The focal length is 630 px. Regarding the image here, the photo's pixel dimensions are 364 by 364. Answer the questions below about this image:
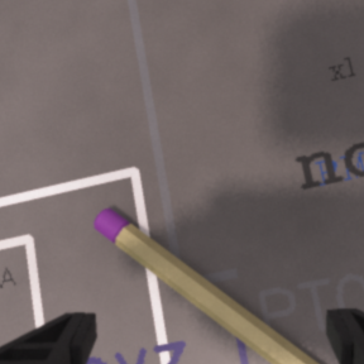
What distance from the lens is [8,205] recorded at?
231mm

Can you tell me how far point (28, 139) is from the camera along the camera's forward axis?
0.768ft

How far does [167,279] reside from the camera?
20.5cm

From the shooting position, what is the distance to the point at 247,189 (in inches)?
8.32

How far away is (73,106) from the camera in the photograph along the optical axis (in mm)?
232

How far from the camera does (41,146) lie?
23.2cm

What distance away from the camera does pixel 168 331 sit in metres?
0.21

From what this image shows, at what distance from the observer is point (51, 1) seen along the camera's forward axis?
243mm
